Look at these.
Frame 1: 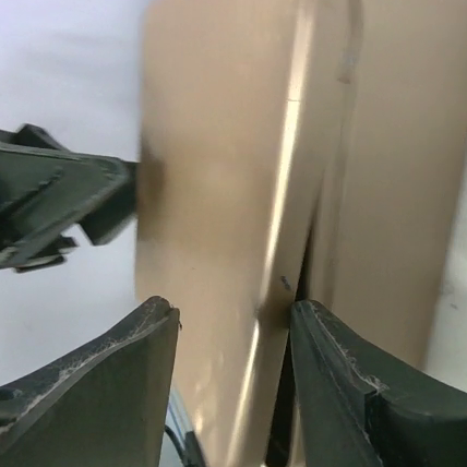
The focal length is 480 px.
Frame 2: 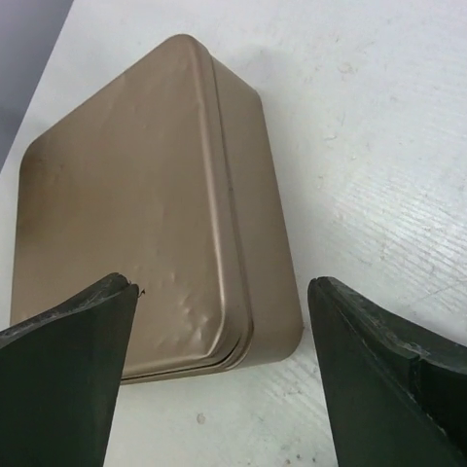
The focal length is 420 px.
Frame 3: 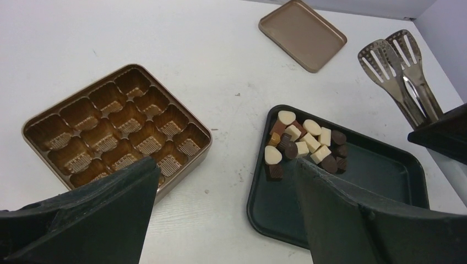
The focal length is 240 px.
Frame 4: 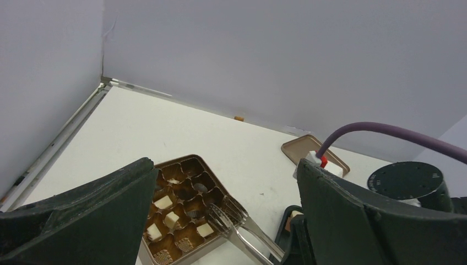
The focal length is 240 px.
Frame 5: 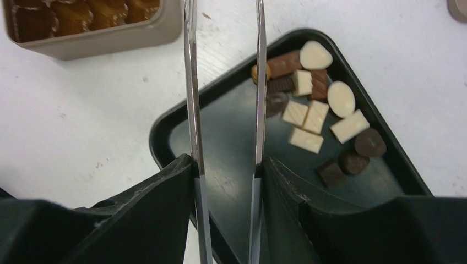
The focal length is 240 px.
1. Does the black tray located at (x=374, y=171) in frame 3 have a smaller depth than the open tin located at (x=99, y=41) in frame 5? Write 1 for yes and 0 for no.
0
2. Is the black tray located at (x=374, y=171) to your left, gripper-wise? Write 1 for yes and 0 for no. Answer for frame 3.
0
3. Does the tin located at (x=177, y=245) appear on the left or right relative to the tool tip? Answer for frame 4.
left
